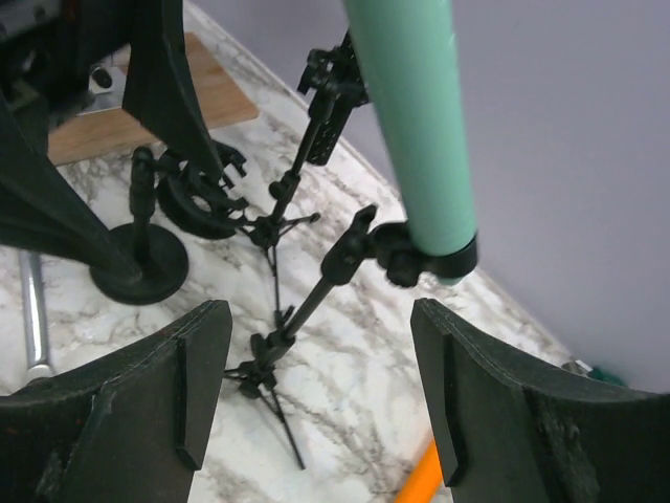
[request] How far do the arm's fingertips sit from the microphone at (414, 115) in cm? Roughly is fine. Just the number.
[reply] 8
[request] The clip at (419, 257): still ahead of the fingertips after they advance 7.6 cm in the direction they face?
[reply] No
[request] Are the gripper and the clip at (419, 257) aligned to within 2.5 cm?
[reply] No
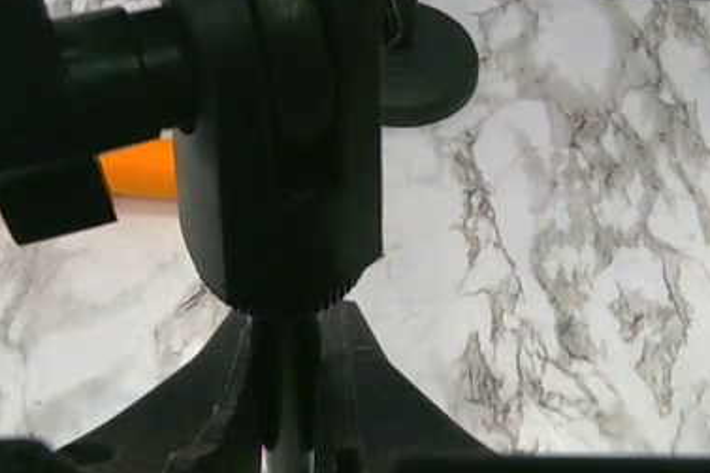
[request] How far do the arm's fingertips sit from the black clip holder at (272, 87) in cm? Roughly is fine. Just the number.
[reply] 8
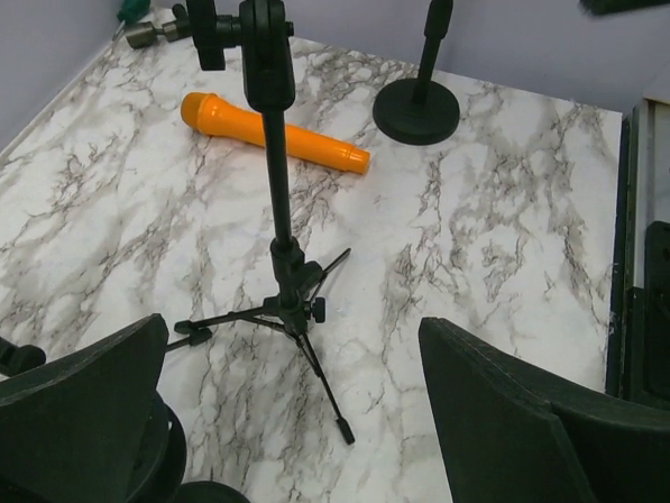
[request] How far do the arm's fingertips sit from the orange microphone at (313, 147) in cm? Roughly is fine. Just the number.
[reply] 39
